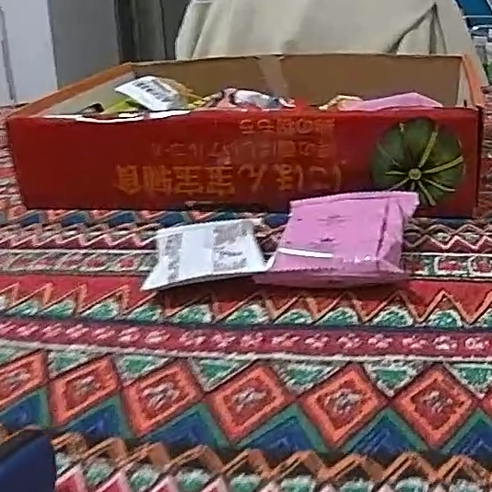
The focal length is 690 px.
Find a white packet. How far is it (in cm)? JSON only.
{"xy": [205, 252], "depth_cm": 35.4}
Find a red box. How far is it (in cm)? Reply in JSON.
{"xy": [240, 162], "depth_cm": 41.8}
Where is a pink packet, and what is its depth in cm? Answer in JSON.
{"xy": [345, 235], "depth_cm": 34.5}
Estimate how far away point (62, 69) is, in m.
2.893
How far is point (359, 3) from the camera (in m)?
1.250
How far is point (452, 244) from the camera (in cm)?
37.4
